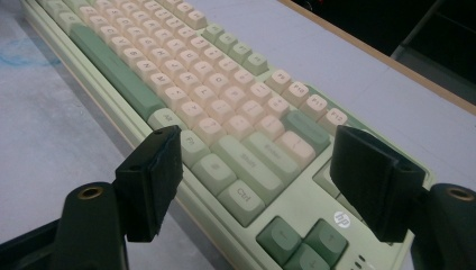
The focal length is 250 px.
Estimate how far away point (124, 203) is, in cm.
6.8
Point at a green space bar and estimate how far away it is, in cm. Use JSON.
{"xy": [133, 89], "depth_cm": 17.1}
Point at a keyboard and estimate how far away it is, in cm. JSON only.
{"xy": [167, 71], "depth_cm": 19.3}
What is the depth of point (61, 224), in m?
0.055
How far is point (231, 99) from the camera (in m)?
0.186
